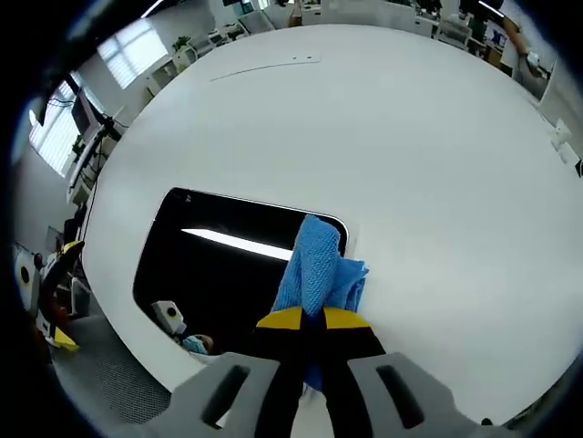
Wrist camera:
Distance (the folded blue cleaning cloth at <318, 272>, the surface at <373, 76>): 34.7 centimeters
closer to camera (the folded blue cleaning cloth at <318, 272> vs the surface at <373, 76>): The folded blue cleaning cloth at <318, 272>
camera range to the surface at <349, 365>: 5.2 centimeters
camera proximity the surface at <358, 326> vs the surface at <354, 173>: The surface at <358, 326>
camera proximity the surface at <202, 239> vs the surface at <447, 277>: The surface at <447, 277>
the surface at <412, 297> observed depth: 12.1 centimeters
